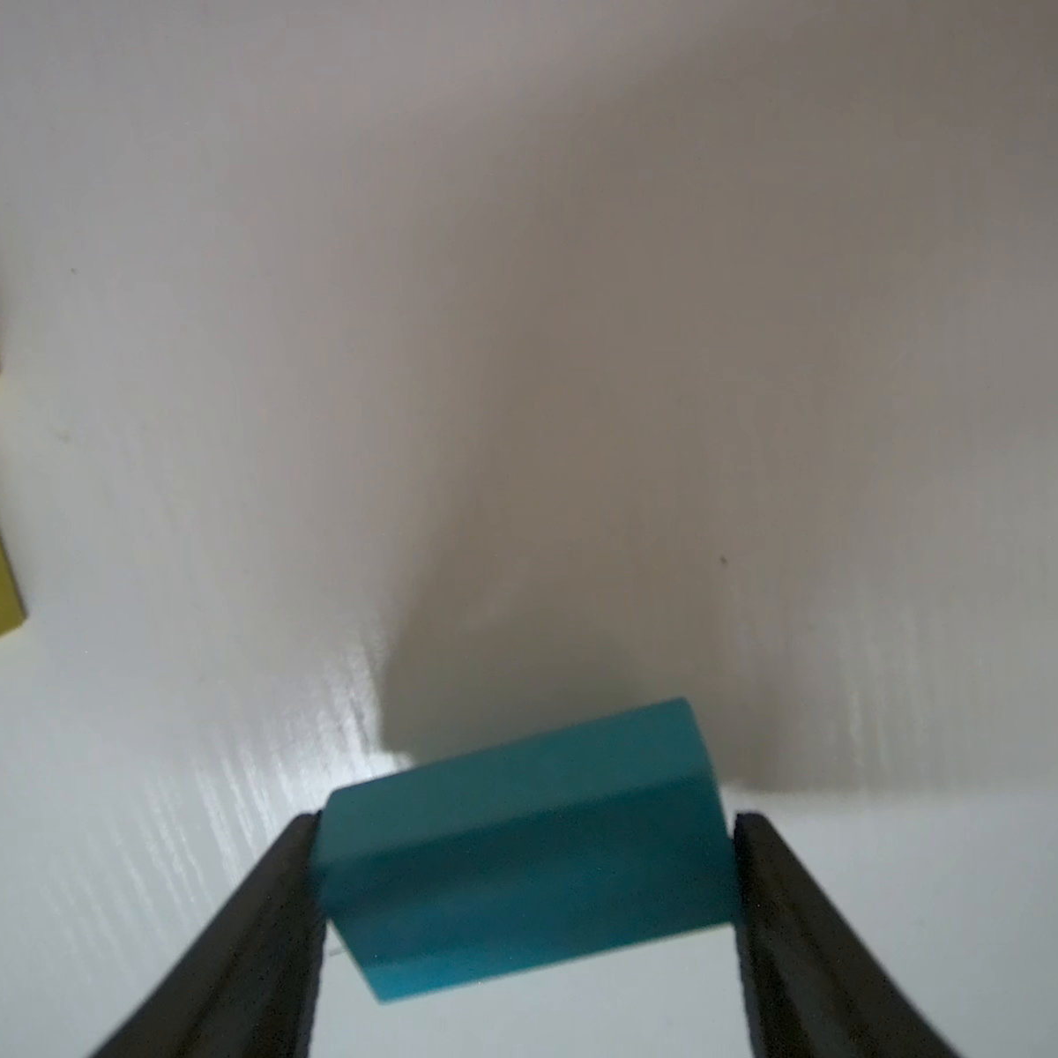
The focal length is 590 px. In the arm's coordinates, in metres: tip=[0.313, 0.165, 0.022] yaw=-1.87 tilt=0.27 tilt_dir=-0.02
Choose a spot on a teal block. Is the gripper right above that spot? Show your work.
Teal block: at (515, 788)
Going straight down, the gripper lands at: (519, 861)
Offset right in the image ≈ 0.000 m
Offset up in the image ≈ 0.016 m
Image right, in the arm's axes = (cos(yaw), sin(yaw)) = (cos(-1.87), sin(-1.87)) = (-0.295, -0.956)
Image up, in the arm's axes = (-sin(yaw), cos(yaw)) = (0.956, -0.295)
Move = offset right · image right + offset up · image up = 0.000 · (-0.295, -0.956) + 0.016 · (0.956, -0.295) = (0.015, -0.005) m
Target = tip + move = (0.313, 0.165) + (0.015, -0.005) = (0.328, 0.160) m
Length of the move = √(0.015² + (-0.005)²) = 0.016 m
Lined up (within 0.02 m)? 0.016 < 0.02, so yes
